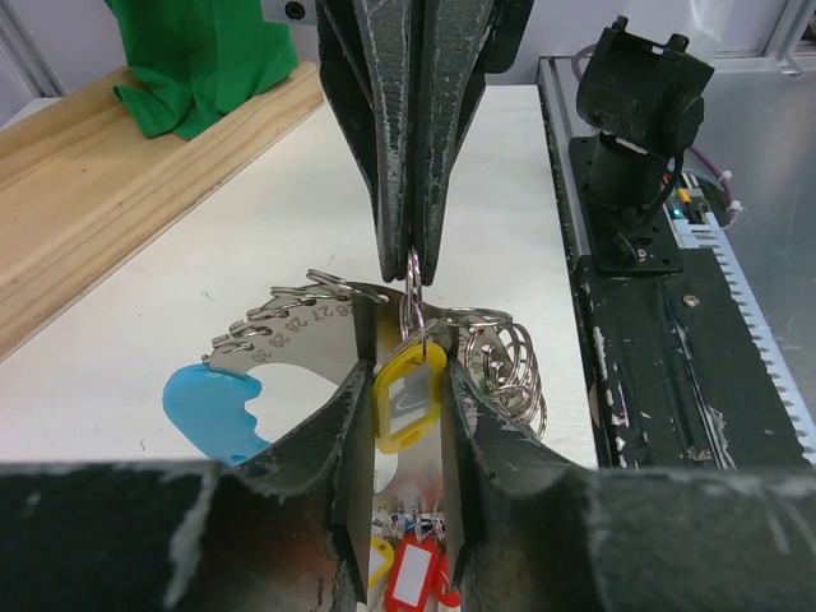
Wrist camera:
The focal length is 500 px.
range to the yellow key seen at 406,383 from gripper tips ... 1.5 cm
